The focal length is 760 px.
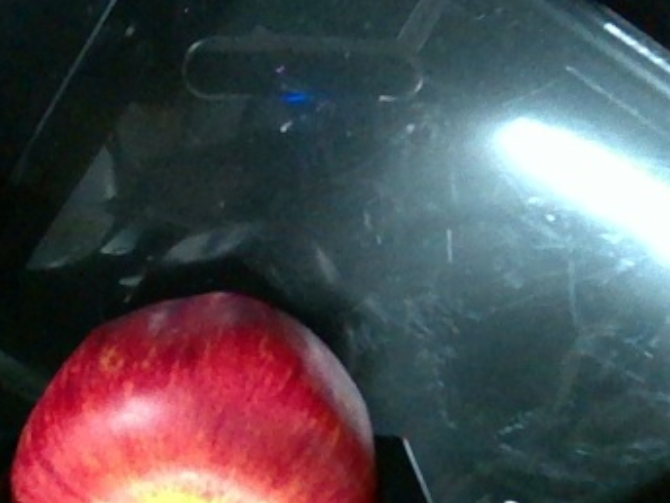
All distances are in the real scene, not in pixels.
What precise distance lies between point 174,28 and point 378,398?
0.332 ft

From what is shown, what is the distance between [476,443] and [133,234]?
98mm

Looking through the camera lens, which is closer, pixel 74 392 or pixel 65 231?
pixel 74 392

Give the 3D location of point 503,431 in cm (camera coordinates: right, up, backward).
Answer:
(4.0, -4.4, -19.2)

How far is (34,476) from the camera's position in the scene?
0.126m

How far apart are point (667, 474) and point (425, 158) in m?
0.098

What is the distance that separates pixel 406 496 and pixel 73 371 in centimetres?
6.3

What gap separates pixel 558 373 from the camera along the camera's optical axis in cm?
18.9

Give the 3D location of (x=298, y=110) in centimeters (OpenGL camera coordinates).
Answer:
(-0.8, 3.2, -17.2)

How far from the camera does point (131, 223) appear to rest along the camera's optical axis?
178 millimetres

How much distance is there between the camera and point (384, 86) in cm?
17.2

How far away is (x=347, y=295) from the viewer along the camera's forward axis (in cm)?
18.3

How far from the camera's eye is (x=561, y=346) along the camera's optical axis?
0.187 meters

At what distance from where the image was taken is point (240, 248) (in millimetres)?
180

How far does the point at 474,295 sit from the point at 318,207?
0.042m

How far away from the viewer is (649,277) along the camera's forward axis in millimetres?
183

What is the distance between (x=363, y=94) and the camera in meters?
0.172

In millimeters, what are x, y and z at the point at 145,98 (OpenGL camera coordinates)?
(-44, 36, -171)

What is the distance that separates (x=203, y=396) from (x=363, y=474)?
3.2 cm

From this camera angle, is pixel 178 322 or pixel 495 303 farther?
pixel 495 303

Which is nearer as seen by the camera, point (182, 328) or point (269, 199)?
point (182, 328)
